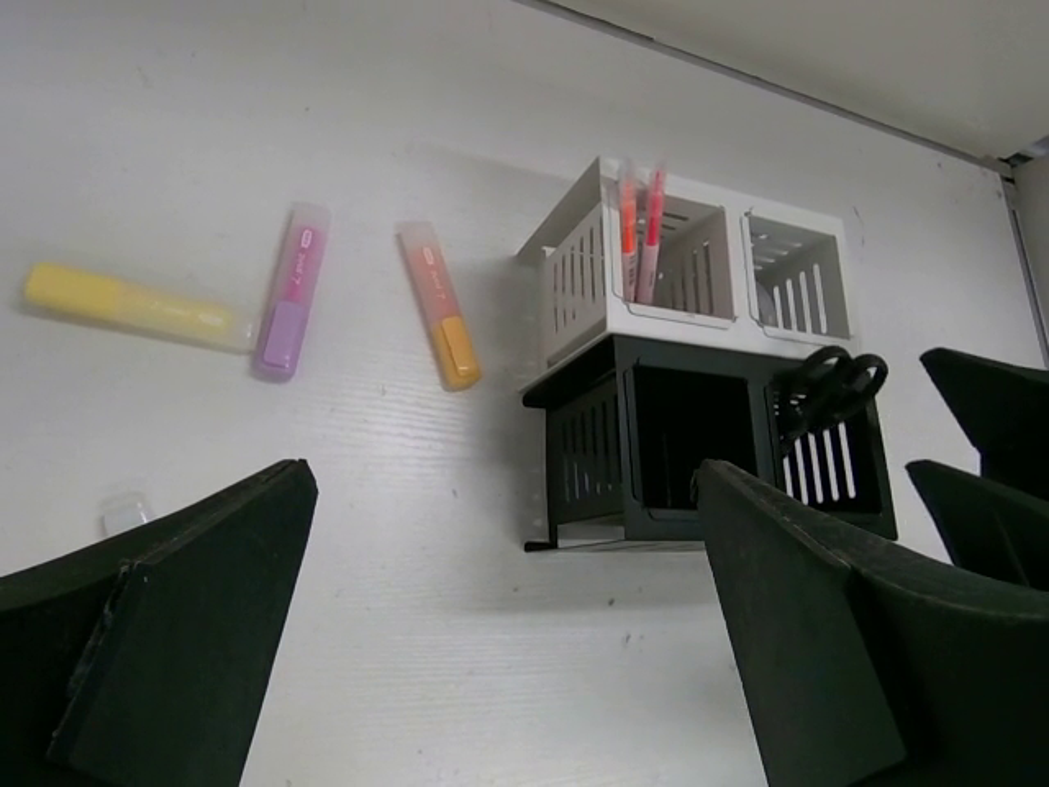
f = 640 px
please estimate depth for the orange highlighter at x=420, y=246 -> 437 millimetres
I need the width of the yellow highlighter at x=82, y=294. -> 24 millimetres
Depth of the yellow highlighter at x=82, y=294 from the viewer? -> 344 millimetres
